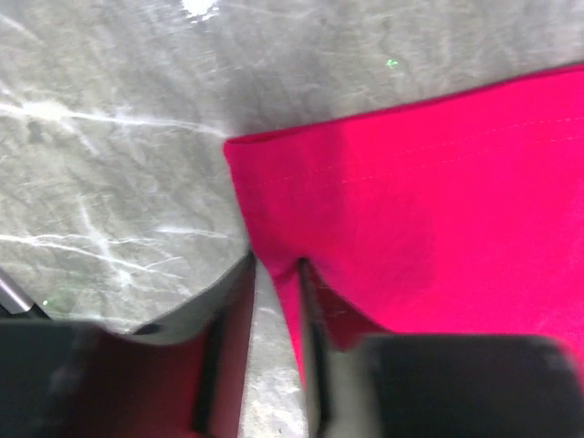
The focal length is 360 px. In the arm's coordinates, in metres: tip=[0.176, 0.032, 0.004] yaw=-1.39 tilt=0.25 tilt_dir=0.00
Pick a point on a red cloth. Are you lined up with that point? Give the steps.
Red cloth: at (434, 210)
Where the gripper would land: (276, 263)
Error right in the picture ≈ 0.059 m
Error up in the picture ≈ 0.029 m
Picture right, in the arm's axes = (cos(yaw), sin(yaw)) = (cos(-1.39), sin(-1.39)) = (0.180, -0.984)
Picture up, in the arm's axes = (-sin(yaw), cos(yaw)) = (0.984, 0.180)
Move = error right * picture right + error up * picture up = 0.059 * (0.180, -0.984) + 0.029 * (0.984, 0.180) = (0.039, -0.053) m
New position = tip + move = (0.176, 0.032) + (0.039, -0.053) = (0.215, -0.021) m
Length of the move = sqrt(0.039^2 + (-0.053)^2) = 0.066 m
Lined up (within 0.02 m)? 0.066 >= 0.02, so no
